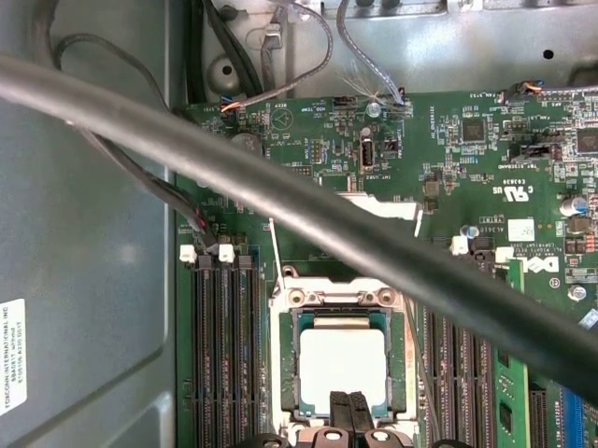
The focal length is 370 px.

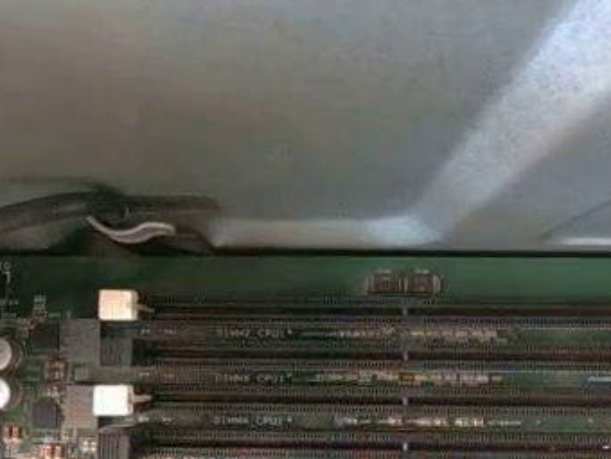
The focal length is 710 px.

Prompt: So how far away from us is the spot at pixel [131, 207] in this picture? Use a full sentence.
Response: Along the camera's viewing axis, the spot at pixel [131, 207] is 14.3 cm out.

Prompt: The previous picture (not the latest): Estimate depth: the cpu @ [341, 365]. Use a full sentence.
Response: In camera coordinates, the cpu @ [341, 365] has a depth of 18.6 cm.

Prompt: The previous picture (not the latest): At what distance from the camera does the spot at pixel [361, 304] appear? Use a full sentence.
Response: The camera is separated from the spot at pixel [361, 304] by 19.1 cm.

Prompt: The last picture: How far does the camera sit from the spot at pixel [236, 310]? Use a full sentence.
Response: The scene depth at the spot at pixel [236, 310] is 16.6 cm.

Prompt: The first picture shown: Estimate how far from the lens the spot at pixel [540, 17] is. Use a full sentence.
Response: The estimated depth of the spot at pixel [540, 17] from the camera is 20.8 cm.

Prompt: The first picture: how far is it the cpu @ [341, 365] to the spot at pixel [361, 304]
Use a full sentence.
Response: In the real scene, the cpu @ [341, 365] and the spot at pixel [361, 304] are separated by 3.2 cm, point to point.

